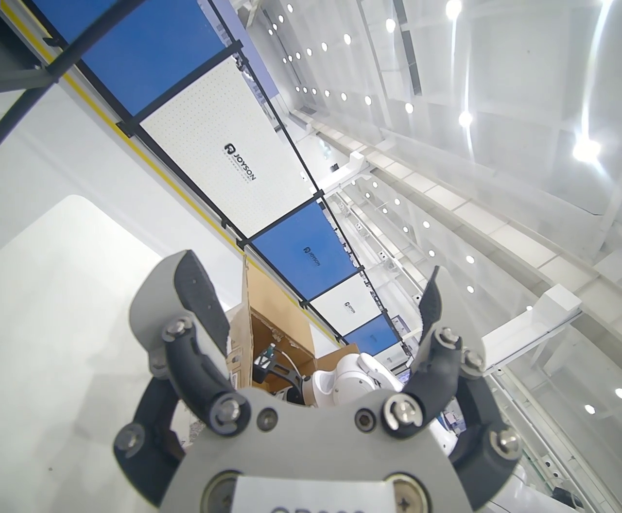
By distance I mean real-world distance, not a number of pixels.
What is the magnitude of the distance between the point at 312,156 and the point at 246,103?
9.609m

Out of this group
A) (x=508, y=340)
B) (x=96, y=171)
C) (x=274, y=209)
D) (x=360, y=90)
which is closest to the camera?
(x=96, y=171)

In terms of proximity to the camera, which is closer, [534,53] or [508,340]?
[534,53]

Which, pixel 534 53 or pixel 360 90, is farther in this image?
pixel 360 90

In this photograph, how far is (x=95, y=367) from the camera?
30.8 cm

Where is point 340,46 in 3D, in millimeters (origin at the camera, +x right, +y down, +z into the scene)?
(929, -8660, 9133)

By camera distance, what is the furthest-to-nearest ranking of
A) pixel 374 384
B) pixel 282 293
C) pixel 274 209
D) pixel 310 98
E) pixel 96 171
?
pixel 310 98 > pixel 274 209 > pixel 96 171 > pixel 282 293 > pixel 374 384

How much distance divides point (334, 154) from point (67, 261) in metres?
11.818

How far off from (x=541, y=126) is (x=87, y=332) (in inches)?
350.16

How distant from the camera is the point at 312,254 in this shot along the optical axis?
319.7cm

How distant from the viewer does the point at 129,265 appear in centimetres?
45.2

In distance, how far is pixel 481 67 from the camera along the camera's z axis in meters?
5.886

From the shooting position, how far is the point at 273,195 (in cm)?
255.1

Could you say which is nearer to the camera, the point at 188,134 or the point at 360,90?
the point at 188,134

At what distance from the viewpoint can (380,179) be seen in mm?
10654

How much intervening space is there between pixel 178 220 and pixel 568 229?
9684 mm

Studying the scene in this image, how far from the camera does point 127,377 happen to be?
34.0 cm

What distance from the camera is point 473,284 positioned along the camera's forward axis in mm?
9271

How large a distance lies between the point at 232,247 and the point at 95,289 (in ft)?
7.265

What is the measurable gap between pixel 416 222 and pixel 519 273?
162.31 inches

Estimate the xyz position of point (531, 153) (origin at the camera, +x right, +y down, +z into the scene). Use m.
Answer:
(6.088, -2.956, 6.184)

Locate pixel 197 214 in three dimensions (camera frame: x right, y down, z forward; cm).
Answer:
(-114.3, -40.2, 218.9)

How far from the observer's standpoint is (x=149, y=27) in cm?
153.0
